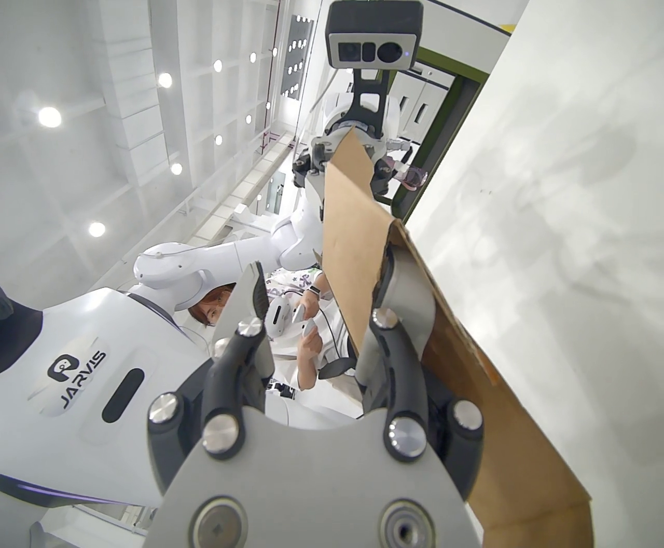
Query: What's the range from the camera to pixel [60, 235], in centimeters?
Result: 320 centimeters
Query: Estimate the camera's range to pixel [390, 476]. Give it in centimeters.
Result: 5 centimeters
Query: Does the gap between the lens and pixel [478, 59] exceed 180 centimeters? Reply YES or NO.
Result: NO
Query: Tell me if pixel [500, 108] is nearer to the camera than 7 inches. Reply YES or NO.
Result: NO
